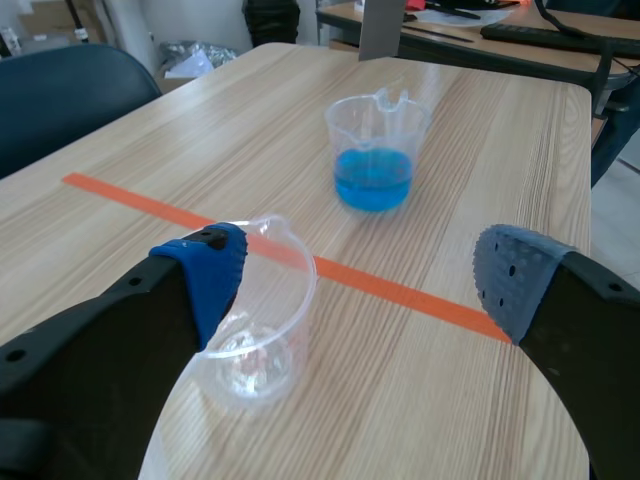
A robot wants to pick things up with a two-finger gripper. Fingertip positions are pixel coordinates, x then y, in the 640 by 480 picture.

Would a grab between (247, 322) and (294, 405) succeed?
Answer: Yes

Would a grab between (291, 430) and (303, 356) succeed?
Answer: No

